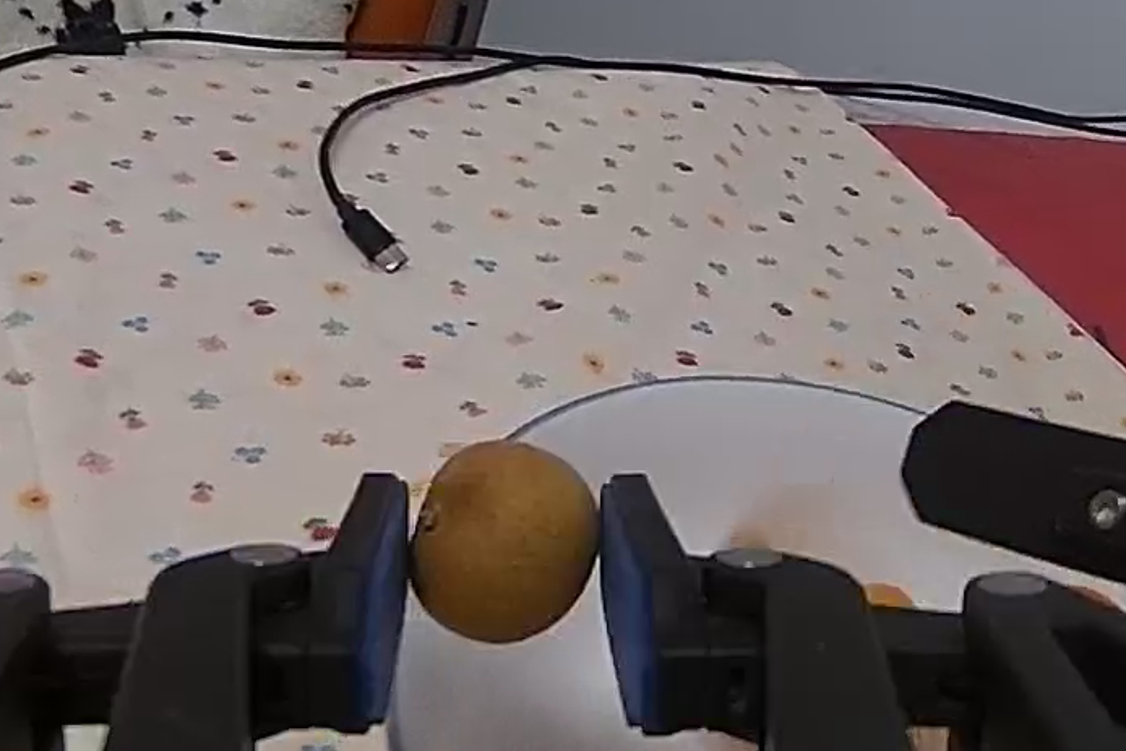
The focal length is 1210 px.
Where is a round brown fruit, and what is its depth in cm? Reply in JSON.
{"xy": [508, 513], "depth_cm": 14.5}
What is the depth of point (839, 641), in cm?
9.0
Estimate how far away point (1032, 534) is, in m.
0.126
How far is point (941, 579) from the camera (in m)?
0.279
